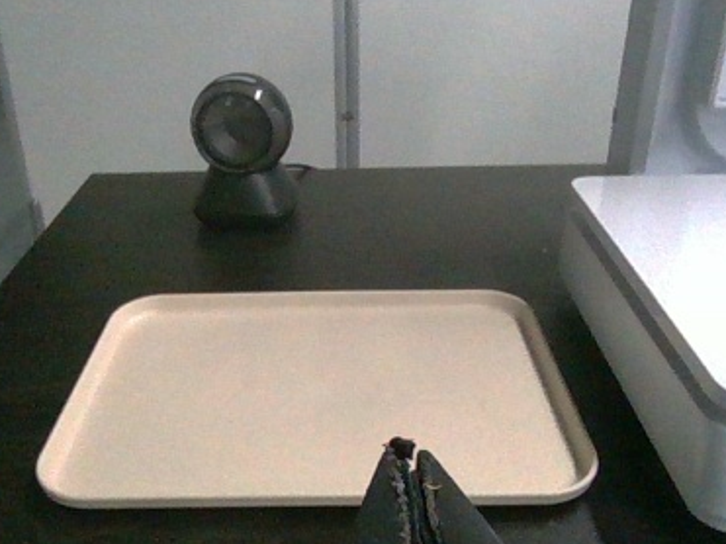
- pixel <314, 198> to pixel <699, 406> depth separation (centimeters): 42
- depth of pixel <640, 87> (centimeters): 66
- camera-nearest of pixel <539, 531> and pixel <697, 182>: pixel <539, 531>
